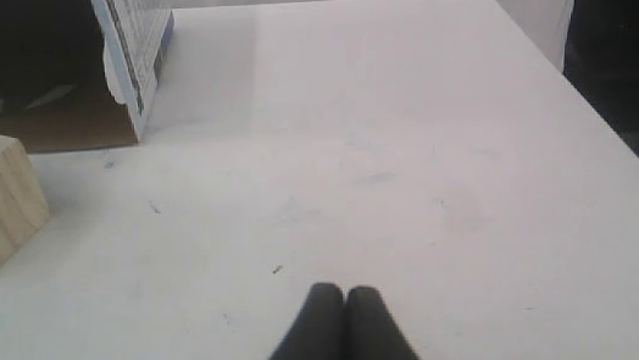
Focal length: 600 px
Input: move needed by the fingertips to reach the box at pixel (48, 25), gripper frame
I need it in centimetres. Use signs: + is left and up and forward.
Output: (+22.5, +1.5, +38.1)
